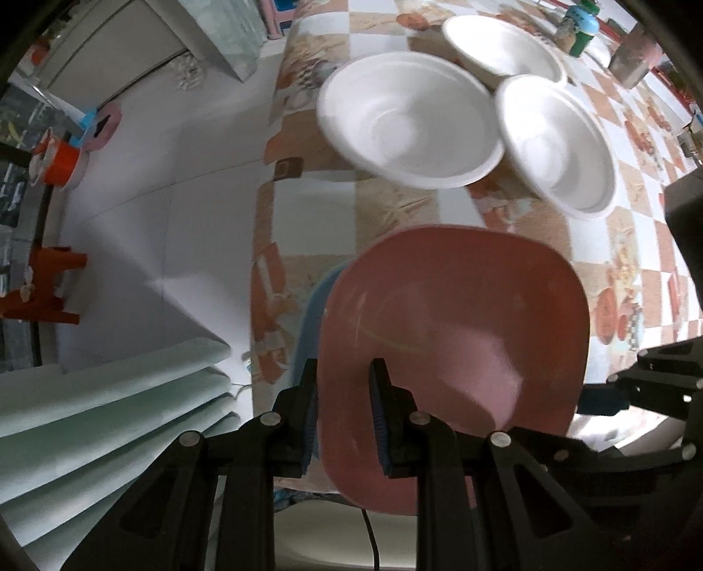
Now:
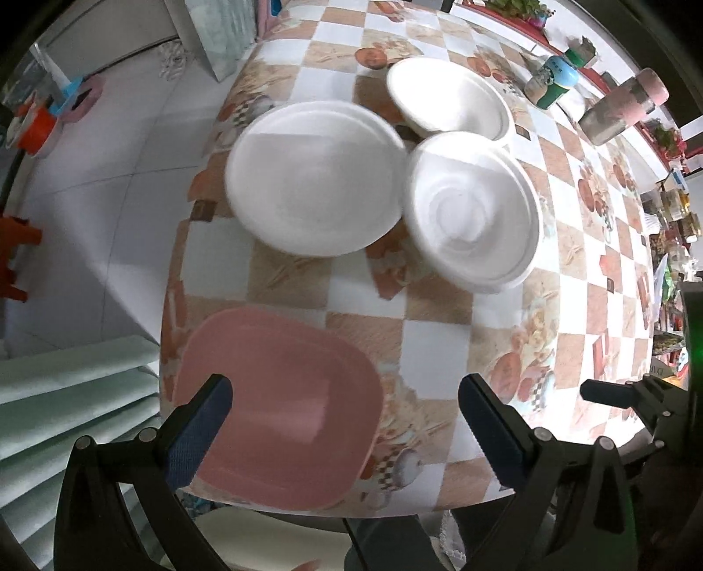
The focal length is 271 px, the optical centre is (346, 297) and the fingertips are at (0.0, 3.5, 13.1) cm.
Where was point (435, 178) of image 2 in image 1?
[516, 120]
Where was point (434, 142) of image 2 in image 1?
[509, 84]
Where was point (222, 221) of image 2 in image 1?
[313, 175]
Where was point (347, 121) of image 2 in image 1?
[425, 70]
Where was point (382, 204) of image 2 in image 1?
[479, 141]
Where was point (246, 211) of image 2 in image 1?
[353, 148]
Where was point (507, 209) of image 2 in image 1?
[580, 147]
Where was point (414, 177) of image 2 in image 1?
[503, 115]
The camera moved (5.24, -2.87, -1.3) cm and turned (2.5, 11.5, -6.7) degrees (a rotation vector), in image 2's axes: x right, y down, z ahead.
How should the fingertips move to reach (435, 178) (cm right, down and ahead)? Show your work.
Match in image 1: (516, 120)
Lens distortion: too large to triangulate
Estimated depth ~ 22.8 cm
Right of the camera ~ 8.4 cm
Down from the camera ~ -11.2 cm
Offset = (right, down, depth) - fingertips = (8.4, -11.2, 22.8) - (0.0, 3.5, 13.1) = (8.4, -14.7, 9.7) cm
Would the fingertips close on that exact spot? no
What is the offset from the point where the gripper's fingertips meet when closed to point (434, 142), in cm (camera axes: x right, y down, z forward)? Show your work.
Match in image 1: (509, 84)
Lens distortion: too large to triangulate
Estimated depth ~ 18.8 cm
Right of the camera ~ 7.3 cm
Down from the camera ~ -12.8 cm
Offset = (right, down, depth) - fingertips = (7.3, -12.8, 18.8) - (0.0, 3.5, 13.1) = (7.3, -16.3, 5.7) cm
Would the fingertips close on that exact spot? no
